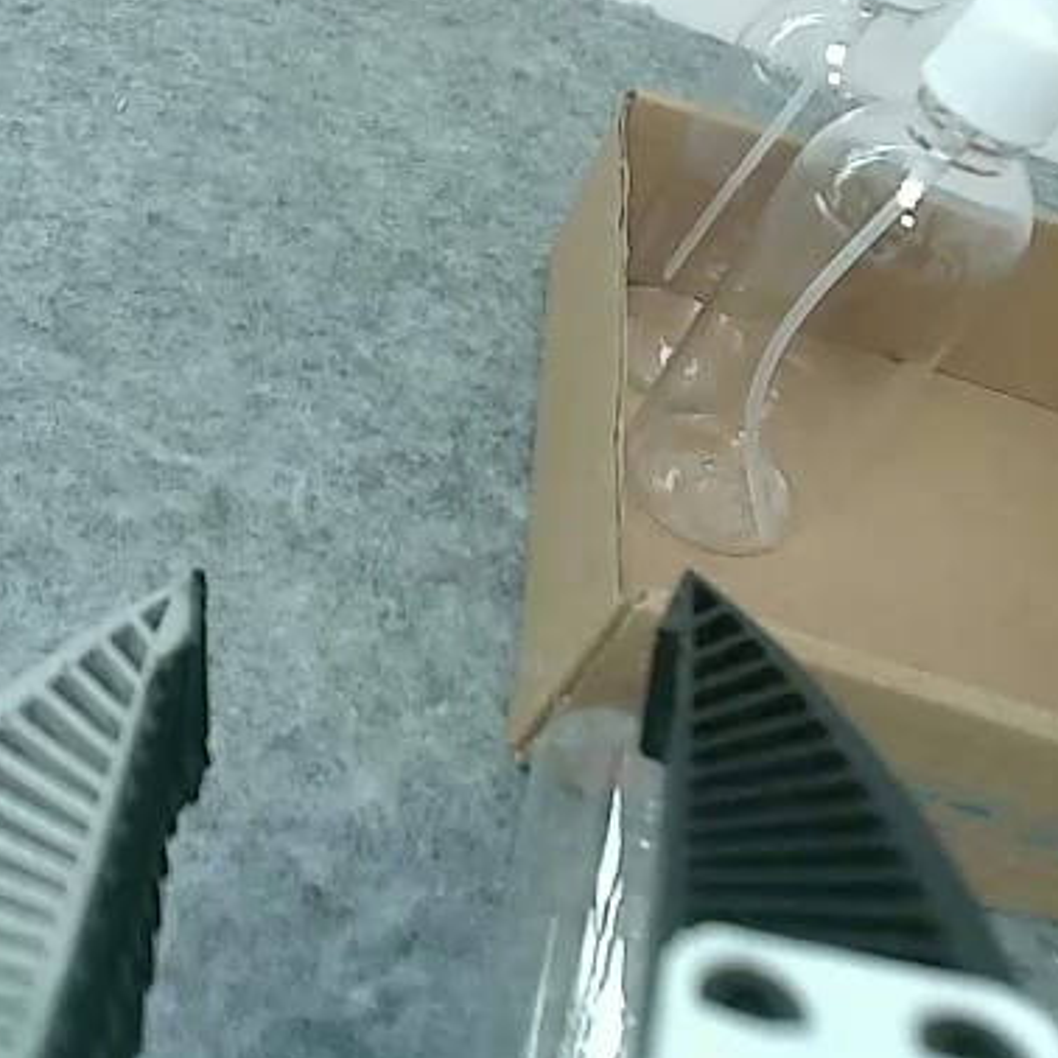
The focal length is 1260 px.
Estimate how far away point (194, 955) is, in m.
0.194
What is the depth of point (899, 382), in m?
0.252
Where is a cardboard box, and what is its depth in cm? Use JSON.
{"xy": [1020, 605], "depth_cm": 29.4}
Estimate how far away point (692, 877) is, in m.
0.090
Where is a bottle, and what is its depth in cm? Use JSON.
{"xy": [902, 214], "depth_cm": 22.3}
